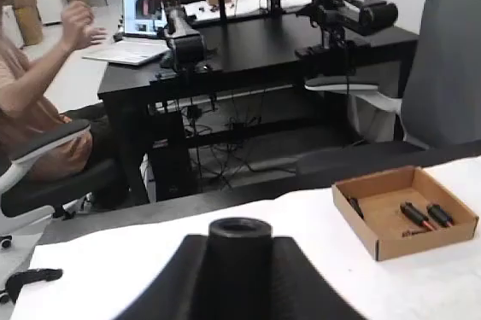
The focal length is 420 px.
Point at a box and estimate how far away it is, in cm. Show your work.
Pixel: (405, 240)
Edge pixels: (348, 224), (457, 198)
Size in pixels = sqrt((457 - 348)**2 + (224 - 198)**2) = 112 px
Real size ~ 16.4 cm
Depth = focal length * real size / size in pixels = 420 * 16.4 / 112 = 61.5 cm
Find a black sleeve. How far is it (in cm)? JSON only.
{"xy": [238, 294], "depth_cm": 10.6}
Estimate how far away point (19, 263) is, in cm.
177.8
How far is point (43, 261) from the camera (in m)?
0.682
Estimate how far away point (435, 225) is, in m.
0.640
